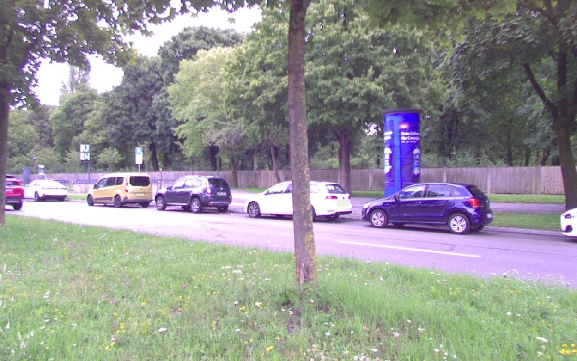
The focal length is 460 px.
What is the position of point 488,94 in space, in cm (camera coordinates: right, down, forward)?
(704, -295, 1630)

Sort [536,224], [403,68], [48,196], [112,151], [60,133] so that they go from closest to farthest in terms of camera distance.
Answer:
[536,224], [403,68], [48,196], [112,151], [60,133]

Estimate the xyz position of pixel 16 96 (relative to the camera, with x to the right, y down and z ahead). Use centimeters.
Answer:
(-635, -190, 1057)

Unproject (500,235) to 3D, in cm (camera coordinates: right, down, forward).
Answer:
(590, 150, 1304)

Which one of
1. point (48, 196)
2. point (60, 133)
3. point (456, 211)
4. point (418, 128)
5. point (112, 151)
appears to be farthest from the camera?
point (60, 133)

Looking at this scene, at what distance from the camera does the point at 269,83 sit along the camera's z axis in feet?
74.3

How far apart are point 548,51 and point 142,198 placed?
19428 mm

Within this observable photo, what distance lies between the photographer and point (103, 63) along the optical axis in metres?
12.3

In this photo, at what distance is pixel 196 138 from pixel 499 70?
31.2 metres

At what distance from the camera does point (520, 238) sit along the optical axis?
12438 millimetres

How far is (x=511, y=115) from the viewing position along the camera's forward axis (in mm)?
42100

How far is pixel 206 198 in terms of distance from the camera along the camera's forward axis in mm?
20143

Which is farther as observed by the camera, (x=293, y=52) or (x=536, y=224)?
(x=536, y=224)

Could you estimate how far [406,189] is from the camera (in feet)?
46.8

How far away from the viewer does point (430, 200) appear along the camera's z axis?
13.6 meters

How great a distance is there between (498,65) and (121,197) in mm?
18810

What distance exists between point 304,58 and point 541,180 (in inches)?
1225

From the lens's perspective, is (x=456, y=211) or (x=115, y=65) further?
(x=456, y=211)

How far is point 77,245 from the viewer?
345 inches

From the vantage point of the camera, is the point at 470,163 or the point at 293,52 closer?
the point at 293,52

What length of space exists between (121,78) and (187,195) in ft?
155

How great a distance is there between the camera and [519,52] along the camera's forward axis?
1213cm

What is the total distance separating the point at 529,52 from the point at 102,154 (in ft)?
216
